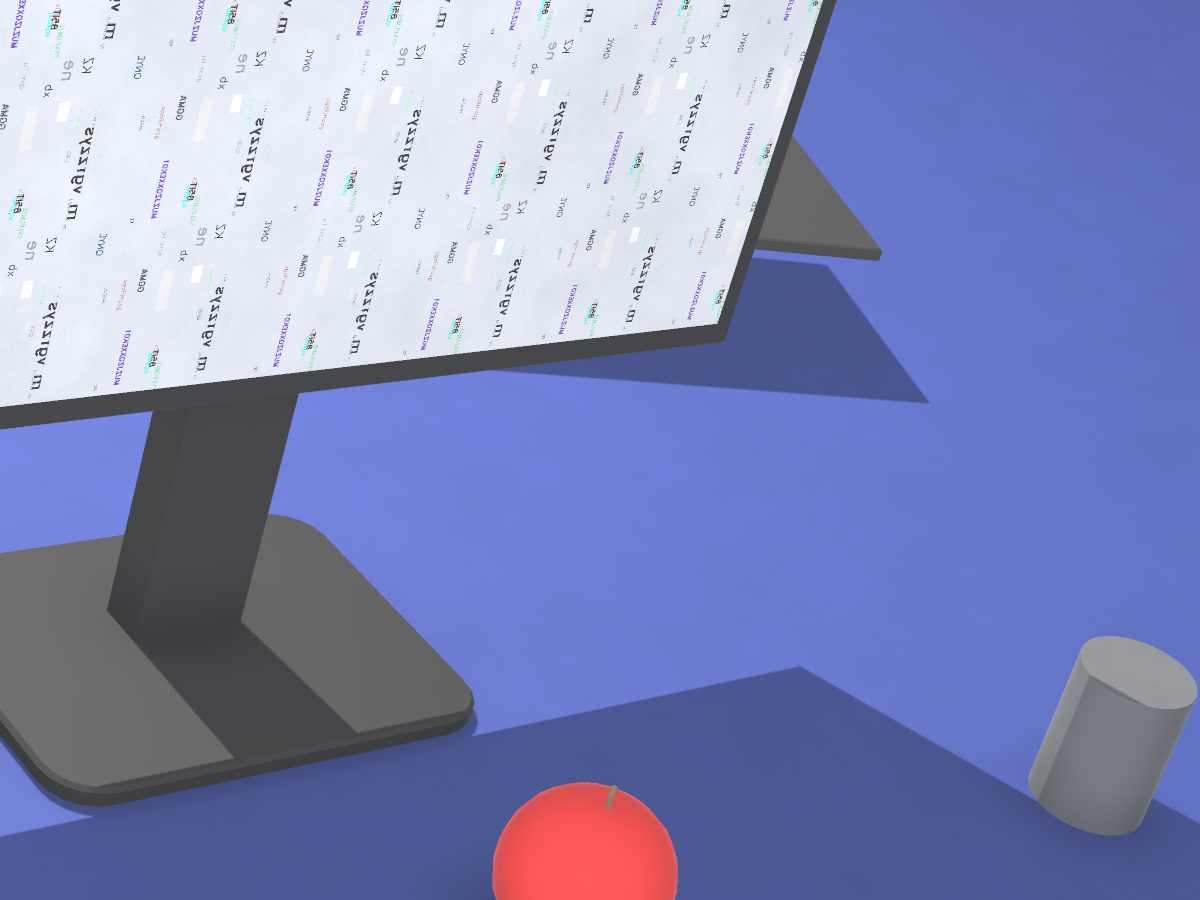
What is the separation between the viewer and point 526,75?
1312 mm

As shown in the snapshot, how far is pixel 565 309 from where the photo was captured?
1407mm

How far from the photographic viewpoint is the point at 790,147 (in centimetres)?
186.8

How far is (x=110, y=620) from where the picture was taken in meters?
1.382

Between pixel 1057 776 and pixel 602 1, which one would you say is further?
pixel 1057 776

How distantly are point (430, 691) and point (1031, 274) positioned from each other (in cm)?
74.0

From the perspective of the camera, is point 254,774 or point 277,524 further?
point 277,524

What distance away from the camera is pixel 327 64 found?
1243 millimetres

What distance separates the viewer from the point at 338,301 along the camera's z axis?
4.327ft

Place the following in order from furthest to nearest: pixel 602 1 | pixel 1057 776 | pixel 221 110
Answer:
pixel 1057 776, pixel 602 1, pixel 221 110

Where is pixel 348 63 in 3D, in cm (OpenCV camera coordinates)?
(-10.1, -15.5, 124.9)

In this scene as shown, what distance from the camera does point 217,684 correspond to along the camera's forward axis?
1.362m

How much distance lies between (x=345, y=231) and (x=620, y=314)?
0.178m

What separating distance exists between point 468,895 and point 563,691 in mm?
172

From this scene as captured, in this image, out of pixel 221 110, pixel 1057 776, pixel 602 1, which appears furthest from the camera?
pixel 1057 776

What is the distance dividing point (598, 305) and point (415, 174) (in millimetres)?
146

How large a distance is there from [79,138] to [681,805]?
0.418 meters

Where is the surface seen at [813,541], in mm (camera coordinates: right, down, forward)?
(112, 48, 1635)

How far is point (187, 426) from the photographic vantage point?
1.320m

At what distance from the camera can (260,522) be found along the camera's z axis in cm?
137.9

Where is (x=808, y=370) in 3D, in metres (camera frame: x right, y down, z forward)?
(0.121, -0.046, 1.806)

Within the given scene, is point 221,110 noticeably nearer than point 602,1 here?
Yes

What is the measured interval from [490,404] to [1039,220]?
1.865ft
